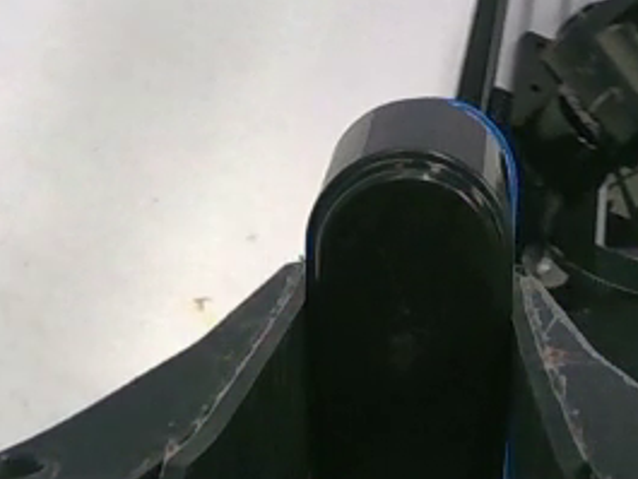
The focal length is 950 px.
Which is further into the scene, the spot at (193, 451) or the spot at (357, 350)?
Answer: the spot at (357, 350)
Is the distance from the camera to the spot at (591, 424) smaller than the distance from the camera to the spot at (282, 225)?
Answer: yep
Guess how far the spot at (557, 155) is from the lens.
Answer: 54.5 cm
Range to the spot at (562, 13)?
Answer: 65.9 cm
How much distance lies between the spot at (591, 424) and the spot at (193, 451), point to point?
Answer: 3.5 cm
